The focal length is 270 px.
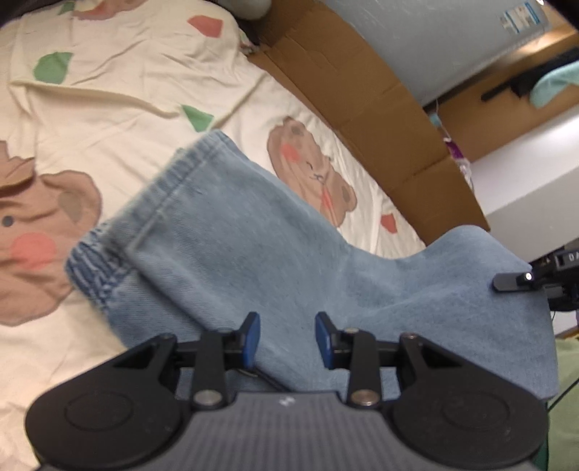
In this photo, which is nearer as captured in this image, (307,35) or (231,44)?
(231,44)

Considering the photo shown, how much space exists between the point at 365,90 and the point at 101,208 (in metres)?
0.583

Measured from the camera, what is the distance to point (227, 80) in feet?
1.169

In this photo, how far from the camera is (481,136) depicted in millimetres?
667

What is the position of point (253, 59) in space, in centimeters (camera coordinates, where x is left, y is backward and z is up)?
(7.6, -50.4, 44.0)

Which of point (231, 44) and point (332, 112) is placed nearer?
point (231, 44)

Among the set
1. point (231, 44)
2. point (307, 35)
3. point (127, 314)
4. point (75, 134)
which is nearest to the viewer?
point (127, 314)

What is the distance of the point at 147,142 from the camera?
238 mm

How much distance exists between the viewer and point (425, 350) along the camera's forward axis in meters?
0.080

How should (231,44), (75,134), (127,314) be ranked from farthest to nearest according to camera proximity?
1. (231,44)
2. (75,134)
3. (127,314)

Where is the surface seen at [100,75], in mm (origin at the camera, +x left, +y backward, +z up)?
(224, -207, 208)

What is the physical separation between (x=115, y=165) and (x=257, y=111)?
0.815ft

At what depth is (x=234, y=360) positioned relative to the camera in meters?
0.090

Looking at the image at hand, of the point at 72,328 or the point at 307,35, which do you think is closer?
the point at 72,328

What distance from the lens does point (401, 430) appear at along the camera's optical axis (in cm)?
4.4

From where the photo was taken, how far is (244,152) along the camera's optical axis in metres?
0.333

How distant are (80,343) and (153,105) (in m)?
0.257

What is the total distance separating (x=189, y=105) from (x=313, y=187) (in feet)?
0.717

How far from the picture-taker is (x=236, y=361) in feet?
0.297

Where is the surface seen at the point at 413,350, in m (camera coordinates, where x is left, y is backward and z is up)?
(-0.043, -0.078, -0.035)

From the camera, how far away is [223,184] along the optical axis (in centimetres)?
22.2

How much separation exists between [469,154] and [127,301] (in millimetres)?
1016

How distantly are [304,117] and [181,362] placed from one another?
49.3cm
